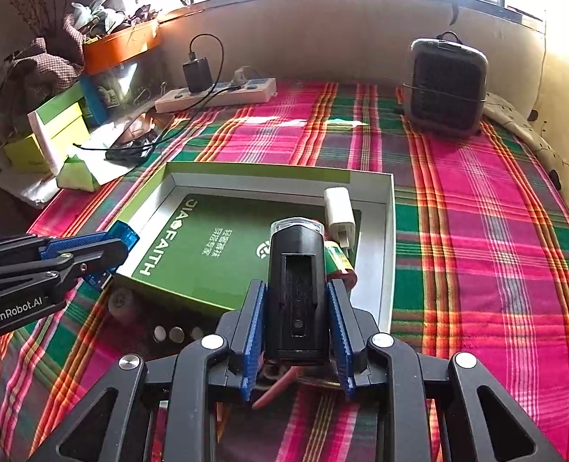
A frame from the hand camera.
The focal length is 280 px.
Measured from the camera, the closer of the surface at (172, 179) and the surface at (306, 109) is the surface at (172, 179).
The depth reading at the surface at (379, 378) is 6.7cm.
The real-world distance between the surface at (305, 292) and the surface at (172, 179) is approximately 25.3cm.
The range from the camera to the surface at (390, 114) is 39.0cm.
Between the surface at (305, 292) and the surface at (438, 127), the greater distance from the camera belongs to the surface at (438, 127).
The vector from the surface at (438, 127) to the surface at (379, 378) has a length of 37.0cm.
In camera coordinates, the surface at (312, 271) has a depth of 11.7cm.
